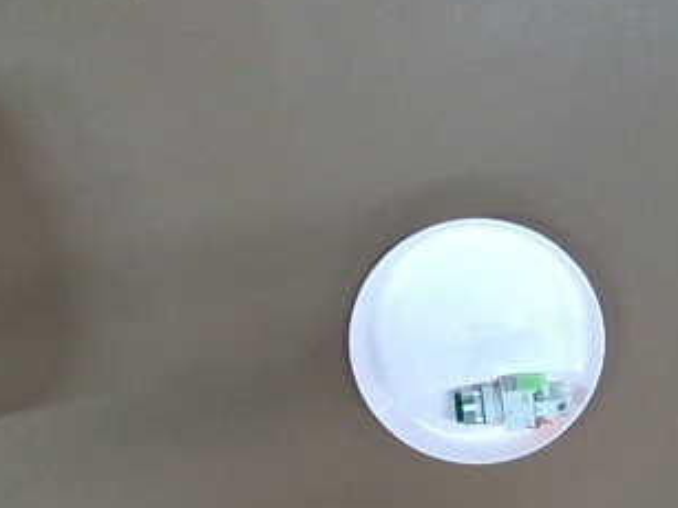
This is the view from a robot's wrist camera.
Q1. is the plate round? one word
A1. Yes

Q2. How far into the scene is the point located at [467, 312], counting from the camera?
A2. 62.2 centimetres

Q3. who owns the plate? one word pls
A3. Unknown

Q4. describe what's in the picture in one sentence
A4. A round white plate sits on a plain brownish-grey surface, with a small push-button-switch-like part with green and silver sections lying on it near the lower right edge.

